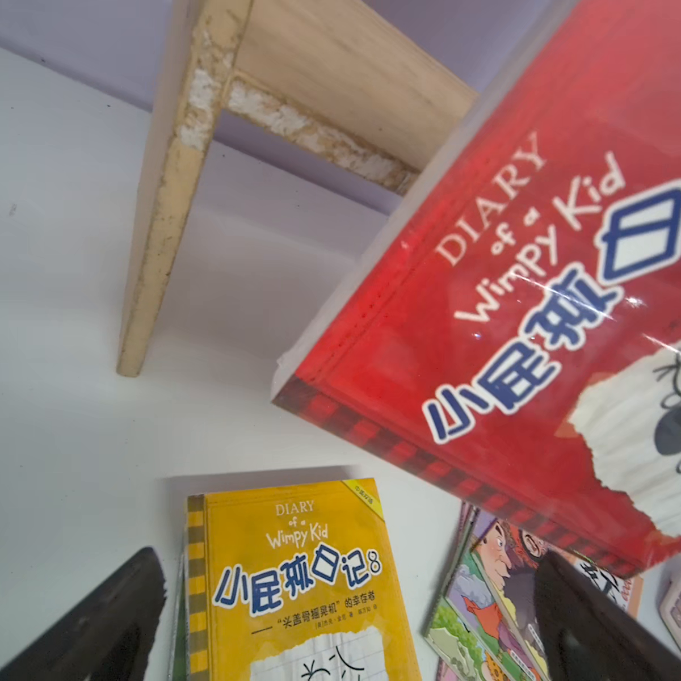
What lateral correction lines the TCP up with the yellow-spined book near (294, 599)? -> 1.3 in to the left to line up with the yellow-spined book near (294, 599).
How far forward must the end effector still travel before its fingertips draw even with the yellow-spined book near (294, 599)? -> 3.3 in along the approach axis.
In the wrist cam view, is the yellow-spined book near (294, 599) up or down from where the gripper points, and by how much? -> Around 5.9 in down, I think.
